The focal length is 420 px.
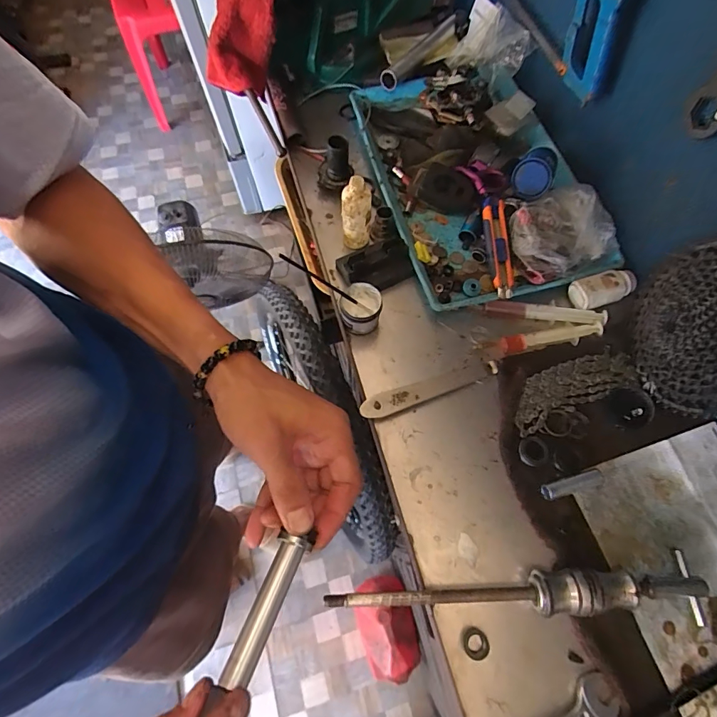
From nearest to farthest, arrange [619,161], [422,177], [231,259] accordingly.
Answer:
[619,161] < [422,177] < [231,259]

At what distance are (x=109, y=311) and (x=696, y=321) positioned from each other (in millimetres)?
560

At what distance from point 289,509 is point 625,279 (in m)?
0.540

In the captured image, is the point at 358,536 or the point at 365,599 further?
the point at 358,536

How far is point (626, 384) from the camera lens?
0.533m

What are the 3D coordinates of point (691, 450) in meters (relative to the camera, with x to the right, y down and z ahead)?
(0.404, 0.111, 0.499)

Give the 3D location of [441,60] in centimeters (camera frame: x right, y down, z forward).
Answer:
(15.6, -55.7, 77.3)

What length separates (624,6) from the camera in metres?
0.484

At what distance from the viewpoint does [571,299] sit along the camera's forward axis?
573 millimetres

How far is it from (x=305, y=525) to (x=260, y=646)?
0.069 metres

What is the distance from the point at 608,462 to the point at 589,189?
0.382m

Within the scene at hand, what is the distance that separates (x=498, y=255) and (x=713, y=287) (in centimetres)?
23.9

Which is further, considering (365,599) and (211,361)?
(365,599)

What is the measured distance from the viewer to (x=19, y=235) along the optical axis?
33.4 centimetres

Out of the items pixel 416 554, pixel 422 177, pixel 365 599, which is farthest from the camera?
pixel 422 177

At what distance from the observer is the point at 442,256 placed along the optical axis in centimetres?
62.0

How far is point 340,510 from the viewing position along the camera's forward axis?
0.987 feet

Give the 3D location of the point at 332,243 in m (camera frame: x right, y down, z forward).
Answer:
(-0.038, -0.177, 0.647)

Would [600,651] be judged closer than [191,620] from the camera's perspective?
Yes

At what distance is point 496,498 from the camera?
492 millimetres

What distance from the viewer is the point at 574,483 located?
1.570ft

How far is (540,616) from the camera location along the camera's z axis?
449mm

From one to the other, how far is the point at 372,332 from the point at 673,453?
0.399 metres
